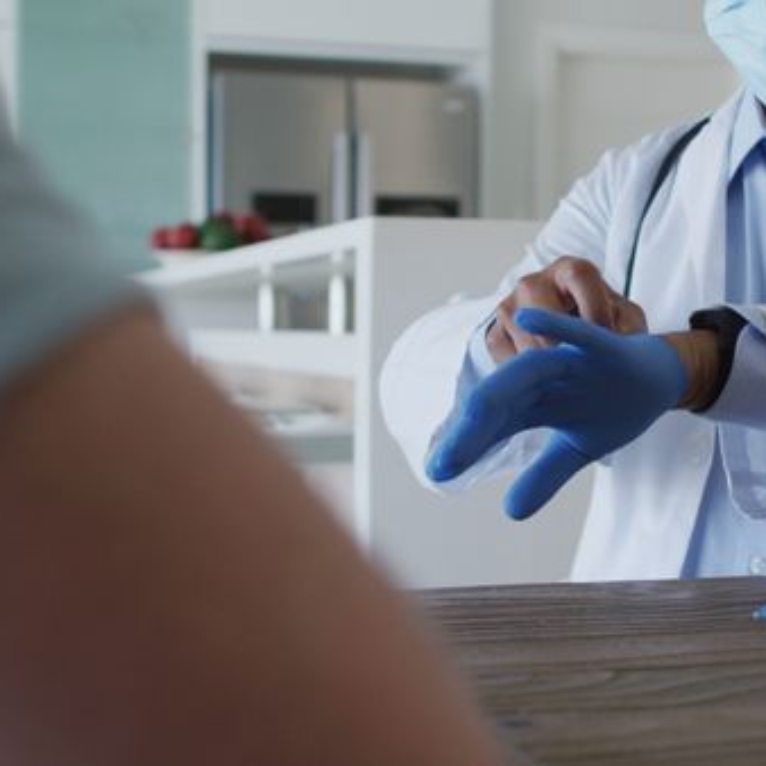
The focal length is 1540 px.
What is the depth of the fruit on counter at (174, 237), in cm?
367.6
